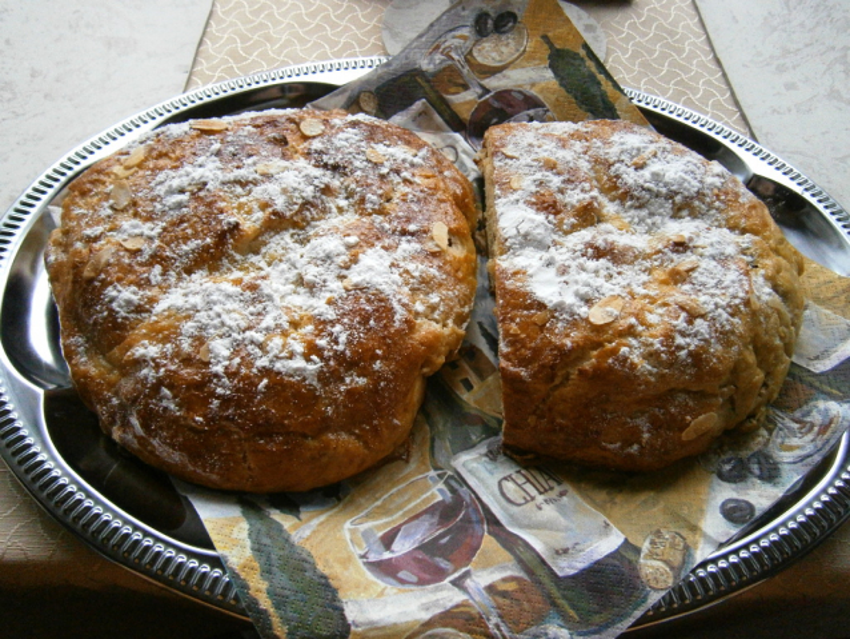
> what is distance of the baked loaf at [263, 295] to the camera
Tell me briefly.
45.0 centimeters, roughly.
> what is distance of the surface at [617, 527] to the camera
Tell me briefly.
43.5 centimeters, roughly.
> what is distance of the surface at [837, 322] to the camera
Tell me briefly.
49.6 centimeters, roughly.
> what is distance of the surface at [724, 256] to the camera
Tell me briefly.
46.5 centimeters, roughly.
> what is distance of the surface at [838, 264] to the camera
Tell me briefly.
53.0 centimeters, roughly.
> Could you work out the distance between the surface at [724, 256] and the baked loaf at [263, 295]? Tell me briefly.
Roughly 22.1 centimeters in a straight line.
